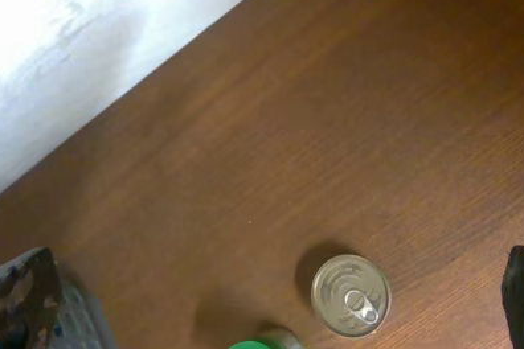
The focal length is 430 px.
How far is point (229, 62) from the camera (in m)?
0.575
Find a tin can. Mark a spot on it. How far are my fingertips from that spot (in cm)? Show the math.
Where the fingertips would meet: at (283, 269), depth ≈ 9.5 cm
Tin can: at (351, 291), depth ≈ 41.2 cm
Forward = object depth − fingertip depth = 41.2 − 9.5 = 31.7 cm
Right of the fingertips ≈ 6.4 cm
Down from the fingertips ≈ 13.8 cm
Total distance = √(forward² + right² + down²) = √(31.7² + 6.4² + 13.8²) = 35.2 cm
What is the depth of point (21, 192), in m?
0.607
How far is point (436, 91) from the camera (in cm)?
48.3
